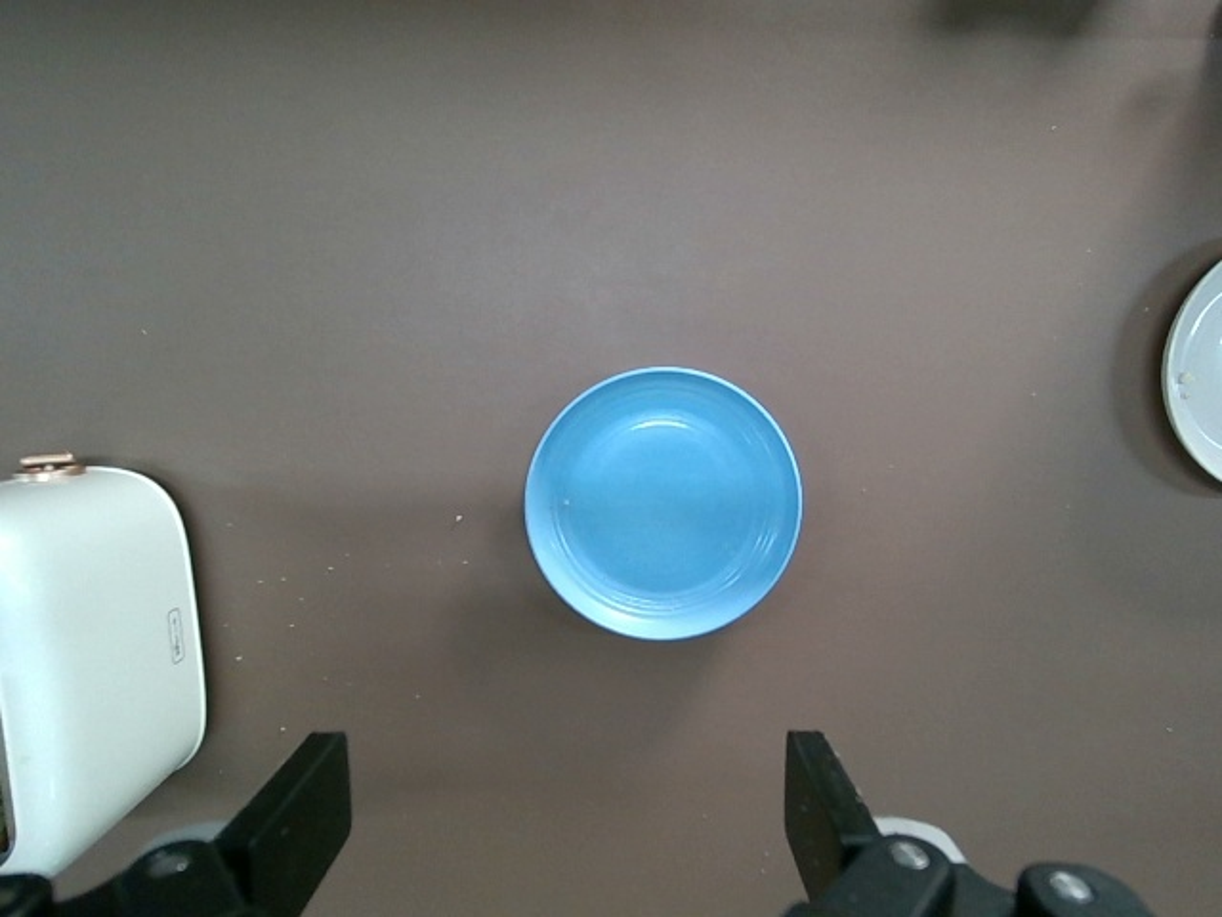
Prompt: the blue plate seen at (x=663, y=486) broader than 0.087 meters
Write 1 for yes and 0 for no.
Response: 1

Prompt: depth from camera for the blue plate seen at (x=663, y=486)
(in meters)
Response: 0.546 meters

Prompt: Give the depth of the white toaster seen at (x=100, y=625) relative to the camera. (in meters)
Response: 0.432 meters

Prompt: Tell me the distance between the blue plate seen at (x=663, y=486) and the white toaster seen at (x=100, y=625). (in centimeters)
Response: 36.6 centimeters

